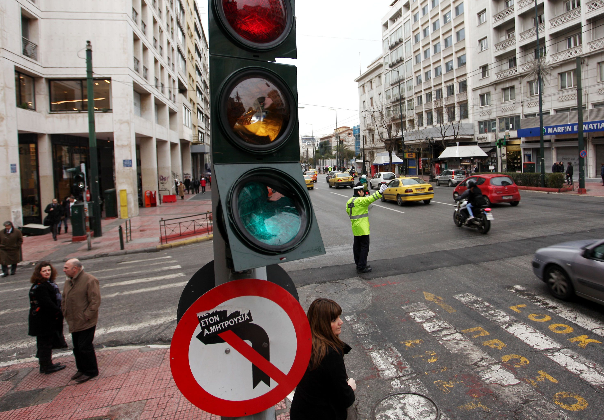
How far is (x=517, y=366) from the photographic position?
4527 millimetres

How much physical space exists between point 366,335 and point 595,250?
145 inches

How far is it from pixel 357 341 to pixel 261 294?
13.0ft

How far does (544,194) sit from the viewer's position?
923 inches

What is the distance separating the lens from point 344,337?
5575 millimetres

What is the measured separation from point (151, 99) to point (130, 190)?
7735 mm

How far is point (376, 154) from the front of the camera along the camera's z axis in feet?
235

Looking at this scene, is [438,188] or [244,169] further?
[438,188]

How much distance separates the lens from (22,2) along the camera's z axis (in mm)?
18700

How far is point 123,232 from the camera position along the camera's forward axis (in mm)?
17852

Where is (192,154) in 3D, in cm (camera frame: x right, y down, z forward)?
(-1478, -748, 5270)

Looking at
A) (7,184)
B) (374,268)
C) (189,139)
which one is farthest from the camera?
(189,139)

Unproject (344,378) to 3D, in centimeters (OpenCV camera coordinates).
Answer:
(27, 108, 259)

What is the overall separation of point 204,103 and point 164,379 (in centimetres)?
5757

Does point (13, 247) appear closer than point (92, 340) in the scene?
No

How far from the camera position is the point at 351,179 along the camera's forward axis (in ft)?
124

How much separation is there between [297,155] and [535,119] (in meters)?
40.6

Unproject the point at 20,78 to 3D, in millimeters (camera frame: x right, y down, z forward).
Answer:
(-14241, -6636, 19447)

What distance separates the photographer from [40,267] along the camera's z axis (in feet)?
17.0

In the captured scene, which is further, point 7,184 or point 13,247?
point 7,184

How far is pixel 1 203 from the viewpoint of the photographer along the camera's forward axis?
1775 cm

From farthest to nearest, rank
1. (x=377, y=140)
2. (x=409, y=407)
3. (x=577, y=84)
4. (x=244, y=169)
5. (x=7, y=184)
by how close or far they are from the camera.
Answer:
(x=377, y=140) → (x=577, y=84) → (x=7, y=184) → (x=409, y=407) → (x=244, y=169)

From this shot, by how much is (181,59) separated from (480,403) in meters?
43.5
